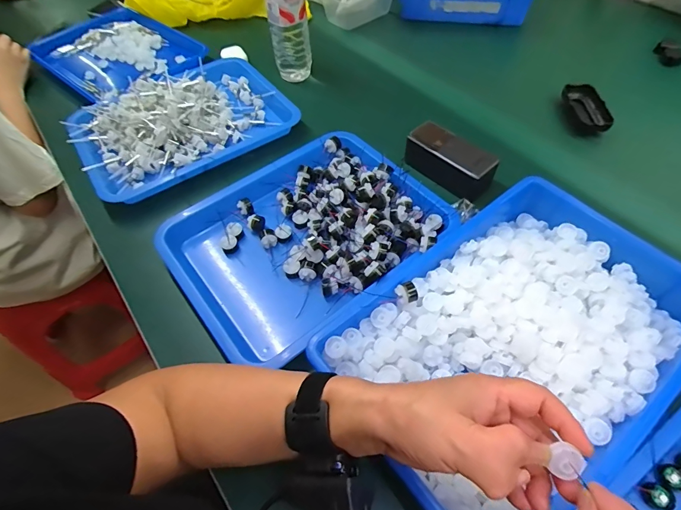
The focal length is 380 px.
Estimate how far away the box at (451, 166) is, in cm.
54.8
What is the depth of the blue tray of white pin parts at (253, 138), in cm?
63.3
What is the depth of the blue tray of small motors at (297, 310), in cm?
49.7
